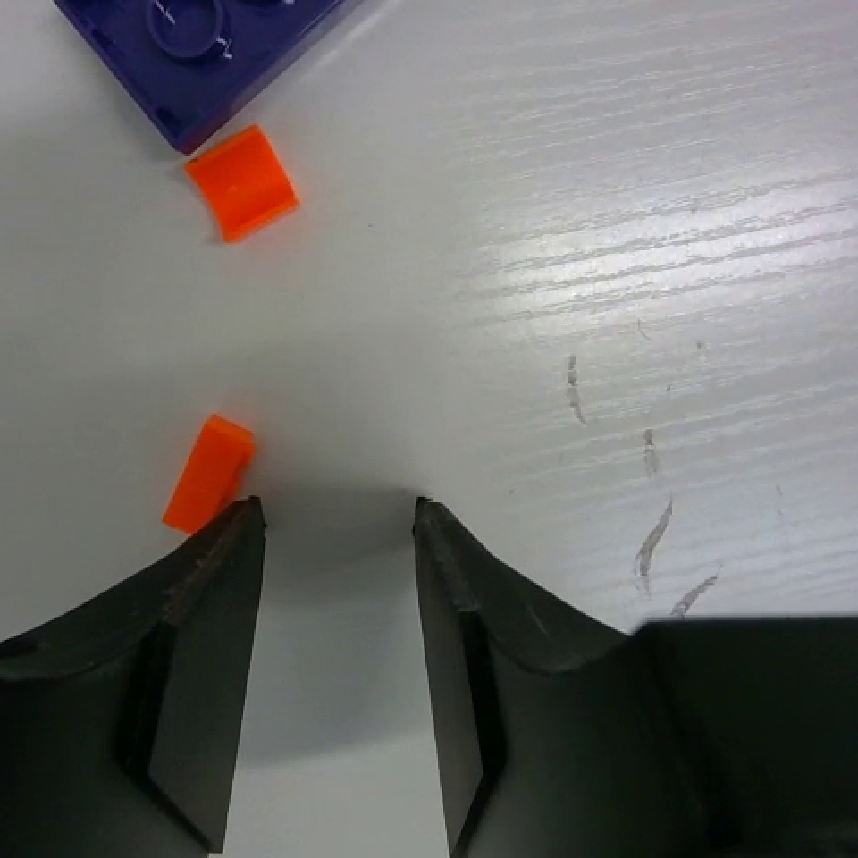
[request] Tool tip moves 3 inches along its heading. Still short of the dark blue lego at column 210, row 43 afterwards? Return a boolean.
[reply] False
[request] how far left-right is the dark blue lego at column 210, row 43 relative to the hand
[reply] Left by 2.0 centimeters
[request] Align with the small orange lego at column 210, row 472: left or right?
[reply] Left
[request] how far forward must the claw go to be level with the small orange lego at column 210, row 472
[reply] Around 0.5 centimeters
